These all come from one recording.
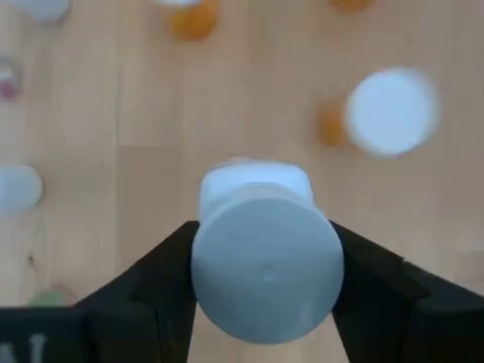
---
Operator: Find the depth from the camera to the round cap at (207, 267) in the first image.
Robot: 0.079 metres
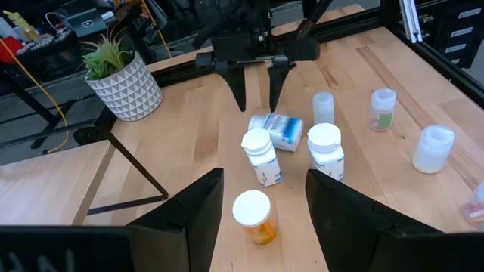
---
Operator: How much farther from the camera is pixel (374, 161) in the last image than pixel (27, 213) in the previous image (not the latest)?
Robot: 0.127 metres
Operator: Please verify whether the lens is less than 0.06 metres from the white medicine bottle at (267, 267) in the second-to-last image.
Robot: Nope
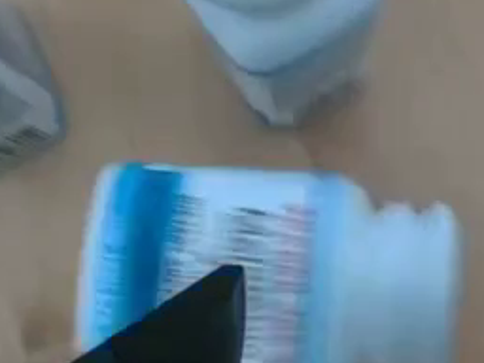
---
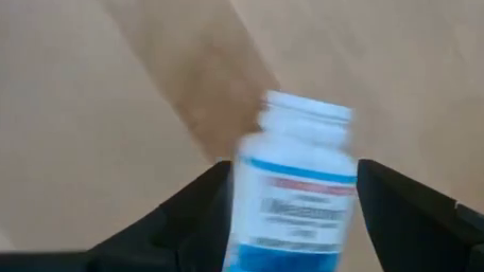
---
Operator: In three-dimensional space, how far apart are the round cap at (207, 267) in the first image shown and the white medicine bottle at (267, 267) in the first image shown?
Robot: 0.015 metres
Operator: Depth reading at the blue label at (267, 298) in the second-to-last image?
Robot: 0.125 metres
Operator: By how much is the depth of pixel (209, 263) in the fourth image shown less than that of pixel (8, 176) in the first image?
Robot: 0.111 metres
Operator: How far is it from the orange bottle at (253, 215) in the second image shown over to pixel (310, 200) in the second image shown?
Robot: 0.191 metres
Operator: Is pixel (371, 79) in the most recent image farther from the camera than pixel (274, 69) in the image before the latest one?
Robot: Yep
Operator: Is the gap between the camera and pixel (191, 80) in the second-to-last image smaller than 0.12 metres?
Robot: Nope
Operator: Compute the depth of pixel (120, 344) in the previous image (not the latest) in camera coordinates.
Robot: 0.077 metres
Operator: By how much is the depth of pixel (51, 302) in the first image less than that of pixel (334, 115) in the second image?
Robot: 0.221 metres
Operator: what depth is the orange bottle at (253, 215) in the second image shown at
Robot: 0.279 metres
